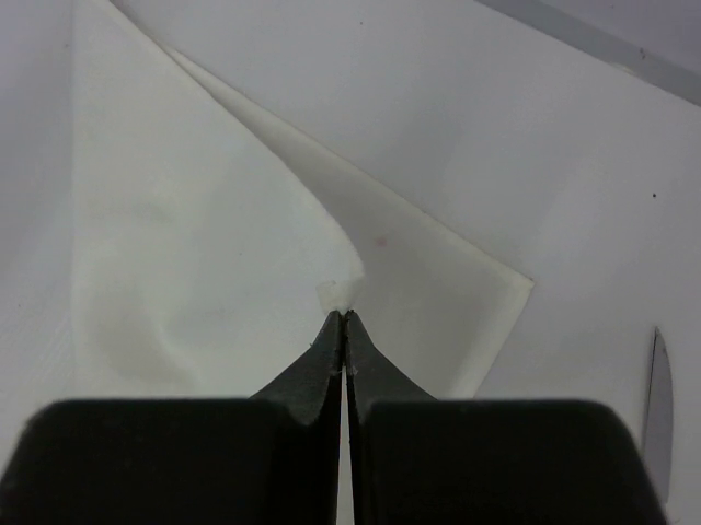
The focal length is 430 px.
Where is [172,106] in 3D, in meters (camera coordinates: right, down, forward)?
(-0.147, -0.131, 0.355)

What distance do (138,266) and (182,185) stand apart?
0.239ft

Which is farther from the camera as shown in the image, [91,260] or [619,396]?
[91,260]

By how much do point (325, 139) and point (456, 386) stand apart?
0.210 metres

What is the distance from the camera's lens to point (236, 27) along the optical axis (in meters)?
0.362

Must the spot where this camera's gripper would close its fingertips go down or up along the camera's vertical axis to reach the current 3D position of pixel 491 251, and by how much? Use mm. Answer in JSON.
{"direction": "up", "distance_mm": 30}

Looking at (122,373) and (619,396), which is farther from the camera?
(122,373)

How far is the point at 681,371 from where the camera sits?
287 mm

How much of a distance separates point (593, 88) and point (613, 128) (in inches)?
1.41

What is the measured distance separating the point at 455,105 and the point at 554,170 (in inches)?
3.55

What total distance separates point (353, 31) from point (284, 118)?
0.094 meters

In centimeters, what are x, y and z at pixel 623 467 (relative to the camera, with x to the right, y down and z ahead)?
(2.0, 1.5, 3.1)

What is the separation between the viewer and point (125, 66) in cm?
36.6

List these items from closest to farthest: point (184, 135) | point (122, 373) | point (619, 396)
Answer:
1. point (619, 396)
2. point (122, 373)
3. point (184, 135)

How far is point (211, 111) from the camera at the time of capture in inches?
13.82

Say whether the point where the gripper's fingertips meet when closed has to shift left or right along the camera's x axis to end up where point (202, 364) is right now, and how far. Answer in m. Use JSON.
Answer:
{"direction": "left", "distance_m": 0.107}

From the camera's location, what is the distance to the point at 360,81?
0.344 m

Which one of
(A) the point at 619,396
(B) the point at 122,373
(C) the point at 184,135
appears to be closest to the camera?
(A) the point at 619,396

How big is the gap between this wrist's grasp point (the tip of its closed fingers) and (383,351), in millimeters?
166

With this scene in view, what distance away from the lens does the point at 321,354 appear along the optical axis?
0.105 meters

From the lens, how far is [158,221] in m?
0.340

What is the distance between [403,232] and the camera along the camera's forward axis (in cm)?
31.9

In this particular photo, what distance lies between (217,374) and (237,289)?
6.4cm

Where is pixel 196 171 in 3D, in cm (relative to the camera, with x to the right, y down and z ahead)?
(-12.2, -7.4, 34.3)

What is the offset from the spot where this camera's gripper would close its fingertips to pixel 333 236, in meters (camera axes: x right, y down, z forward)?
(-0.009, -0.040, 0.168)

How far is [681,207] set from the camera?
1.001ft

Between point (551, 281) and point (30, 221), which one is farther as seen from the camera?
point (30, 221)
